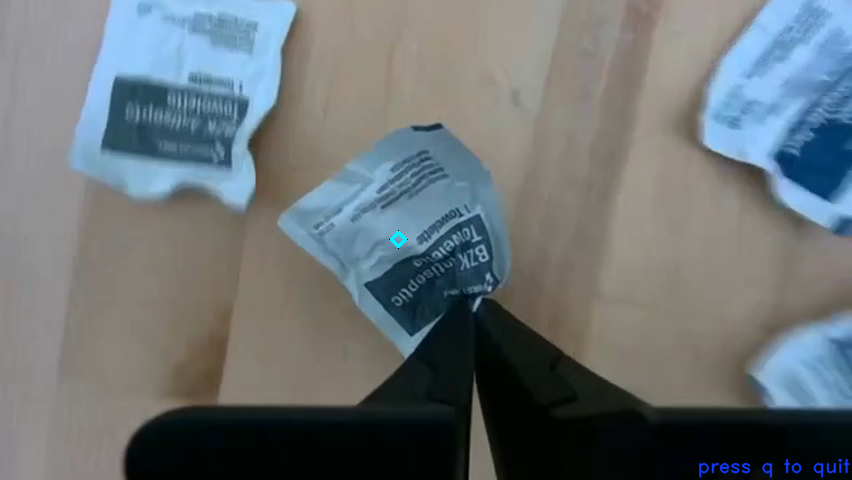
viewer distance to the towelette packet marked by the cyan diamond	10.6cm
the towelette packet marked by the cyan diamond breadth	4.5cm
